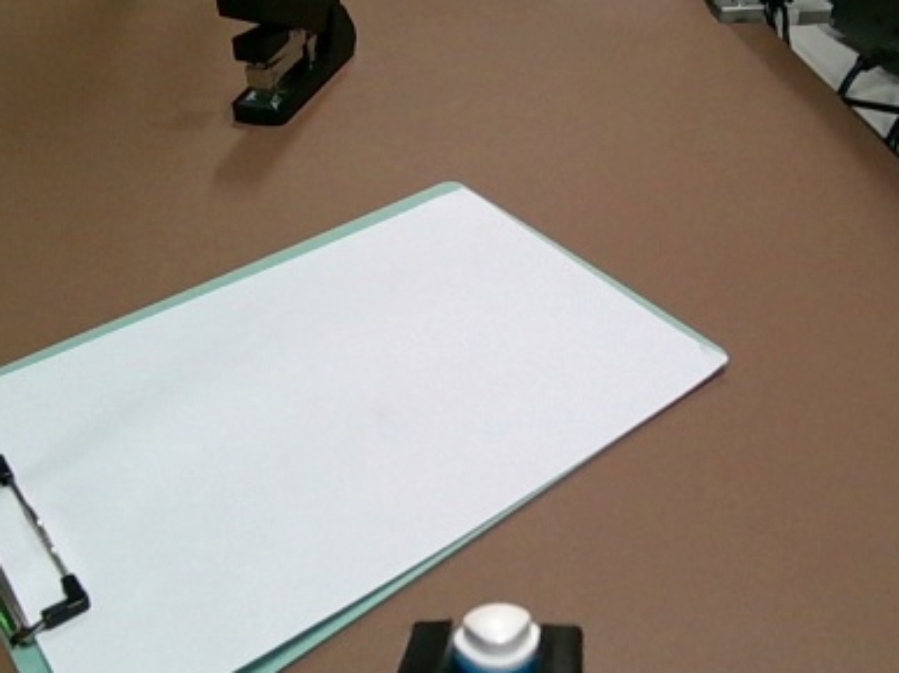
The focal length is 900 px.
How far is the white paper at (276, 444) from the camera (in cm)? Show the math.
Physical span ≈ 27.6 cm
Opposite edges: (58, 551), (609, 284)
Span in pixels = sqrt((609 - 58)^2 + (551 - 284)^2) = 612 px
Depth = focal length * physical span / span in pixels = 900 * 27.6 / 612 = 40.6 cm
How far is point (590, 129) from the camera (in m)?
0.608
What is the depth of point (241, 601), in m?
0.322
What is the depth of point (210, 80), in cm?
66.0
